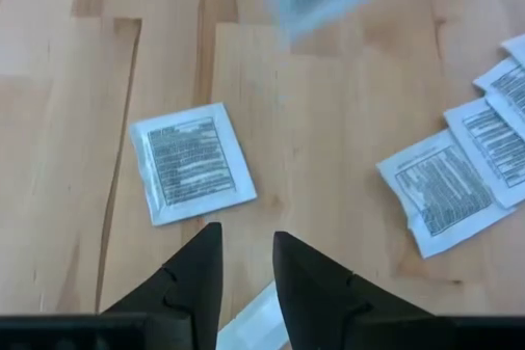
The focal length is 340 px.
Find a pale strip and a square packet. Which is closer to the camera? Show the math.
Pale strip: at (246, 330), depth ≈ 14.4 cm
Square packet: at (190, 161), depth ≈ 16.8 cm
Depths: 14.4 < 16.8
Answer: pale strip
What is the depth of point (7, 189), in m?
0.162
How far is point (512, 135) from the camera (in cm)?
17.4
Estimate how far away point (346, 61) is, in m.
0.190
